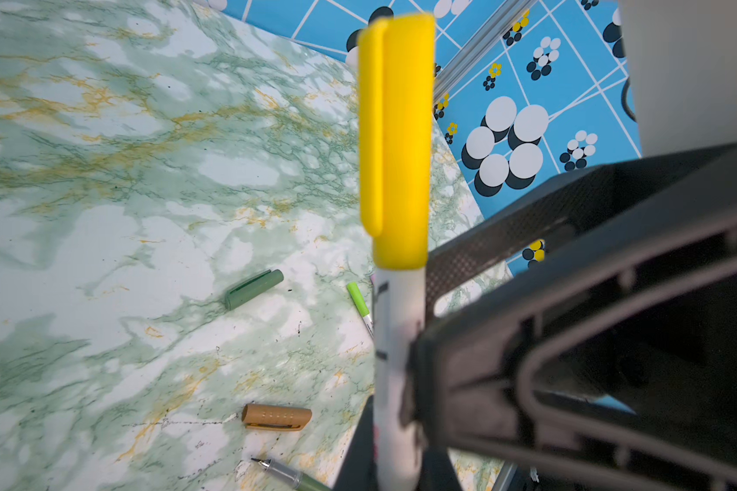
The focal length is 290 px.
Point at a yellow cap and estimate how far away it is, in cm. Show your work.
Pixel: (395, 42)
Edge pixels: (360, 141), (430, 141)
Apparent span = 430 - 360 = 70 px
Real span ≈ 1.2 cm
Depth = focal length * real span / apparent span = 290 * 1.2 / 70 = 5.0 cm
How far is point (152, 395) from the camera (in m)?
0.209
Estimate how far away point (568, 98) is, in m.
0.646
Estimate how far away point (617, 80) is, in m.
0.592
